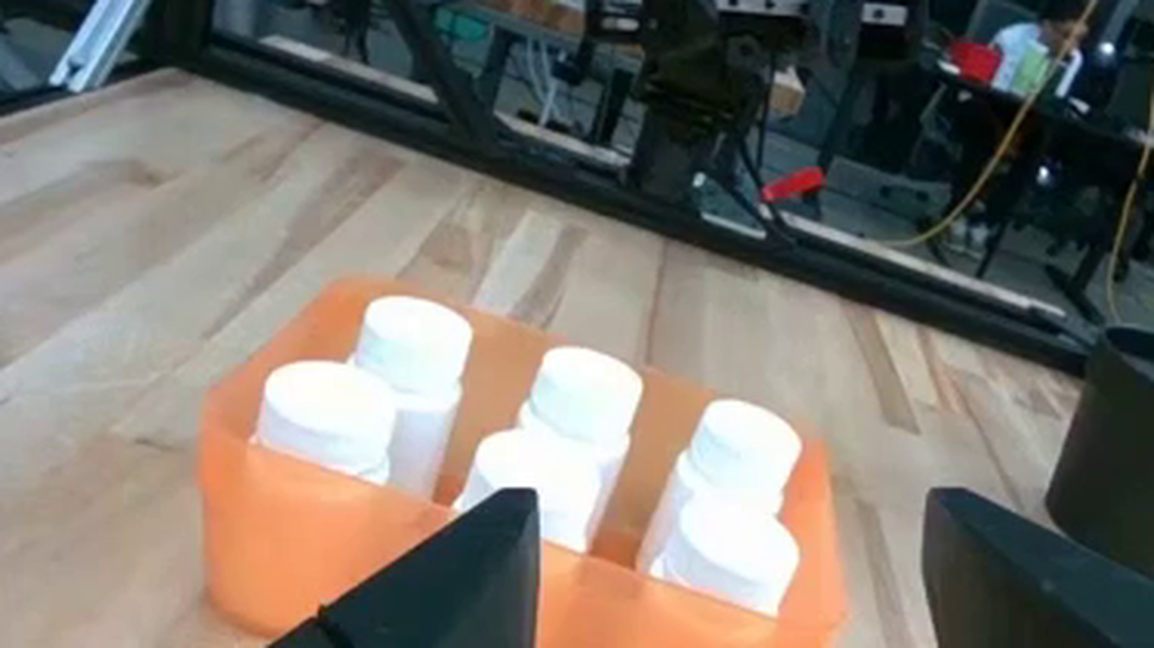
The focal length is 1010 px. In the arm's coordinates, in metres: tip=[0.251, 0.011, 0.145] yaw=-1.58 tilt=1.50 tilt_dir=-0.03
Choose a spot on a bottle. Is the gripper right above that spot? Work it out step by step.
Bottle: pixel (328, 418)
Where the gripper would land: below the picture
Gap right in the picture ≈ -0.077 m
Gap up in the picture ≈ 0.140 m
Picture right, in the arm's axes = (cos(yaw), sin(yaw)) = (cos(-1.58), sin(-1.58)) = (-0.009, -1.000)
Picture up, in the arm's axes = (-sin(yaw), cos(yaw)) = (1.000, -0.009)
Move = gap right × picture right + gap up × picture up = -0.077 × (-0.009, -1.000) + 0.140 × (1.000, -0.009) = (0.141, 0.076) m
Goal = tip + move = (0.251, 0.011) + (0.141, 0.076) = (0.392, 0.087) m
Distance to move = √(0.141² + 0.076²) = 0.160 m
Lined up (within 0.02 m)? 0.160 ≥ 0.02, so no
